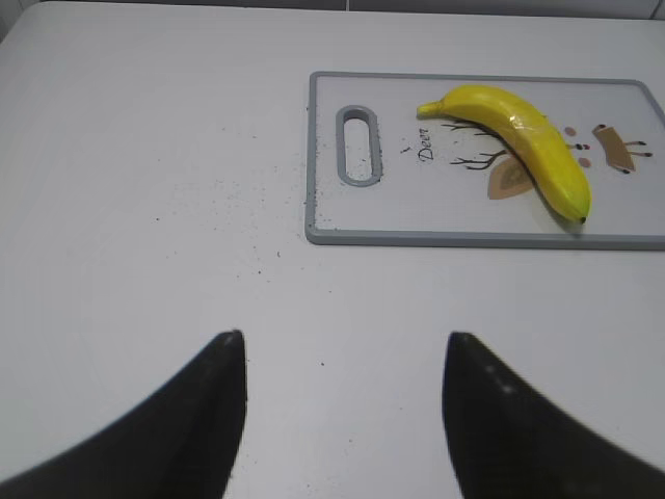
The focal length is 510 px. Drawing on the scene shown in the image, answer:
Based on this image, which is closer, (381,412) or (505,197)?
(381,412)

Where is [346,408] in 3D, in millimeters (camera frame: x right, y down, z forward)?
(7, 111, 328)

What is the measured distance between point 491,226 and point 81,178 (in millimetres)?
355

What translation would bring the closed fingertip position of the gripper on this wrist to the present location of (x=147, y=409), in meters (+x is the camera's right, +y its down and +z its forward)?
(-0.033, -0.004, -0.037)

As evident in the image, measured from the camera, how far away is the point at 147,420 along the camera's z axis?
7.9 centimetres

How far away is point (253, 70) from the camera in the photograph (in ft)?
1.841

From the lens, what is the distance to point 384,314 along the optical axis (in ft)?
1.219

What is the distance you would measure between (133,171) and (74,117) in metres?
0.104

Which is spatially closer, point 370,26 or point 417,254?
point 417,254

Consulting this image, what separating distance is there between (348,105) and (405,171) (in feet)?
0.344

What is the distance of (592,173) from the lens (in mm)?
463

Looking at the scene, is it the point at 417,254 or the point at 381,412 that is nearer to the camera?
the point at 381,412

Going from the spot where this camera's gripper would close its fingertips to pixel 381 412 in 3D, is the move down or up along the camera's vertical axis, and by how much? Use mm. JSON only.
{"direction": "down", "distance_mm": 81}

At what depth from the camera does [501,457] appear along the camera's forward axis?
85 millimetres

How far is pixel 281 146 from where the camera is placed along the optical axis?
0.483 m

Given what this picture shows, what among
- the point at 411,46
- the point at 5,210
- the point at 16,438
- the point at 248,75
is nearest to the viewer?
the point at 16,438

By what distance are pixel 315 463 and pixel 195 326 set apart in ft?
0.409

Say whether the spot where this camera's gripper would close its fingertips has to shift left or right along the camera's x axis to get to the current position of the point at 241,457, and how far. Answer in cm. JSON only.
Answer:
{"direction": "left", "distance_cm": 5.9}

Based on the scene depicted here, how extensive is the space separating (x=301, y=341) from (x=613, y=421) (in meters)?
0.206

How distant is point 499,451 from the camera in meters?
0.086

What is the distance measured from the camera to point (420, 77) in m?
0.551

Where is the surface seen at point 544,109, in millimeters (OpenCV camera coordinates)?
(212, -126, 520)

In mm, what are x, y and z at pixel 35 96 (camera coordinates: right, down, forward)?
(-304, -140, 522)

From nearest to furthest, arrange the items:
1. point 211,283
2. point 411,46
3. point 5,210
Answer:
point 211,283 → point 5,210 → point 411,46

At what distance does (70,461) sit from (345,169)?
40.3 cm

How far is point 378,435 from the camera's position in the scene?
31.7cm

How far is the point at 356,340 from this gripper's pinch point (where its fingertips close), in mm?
241
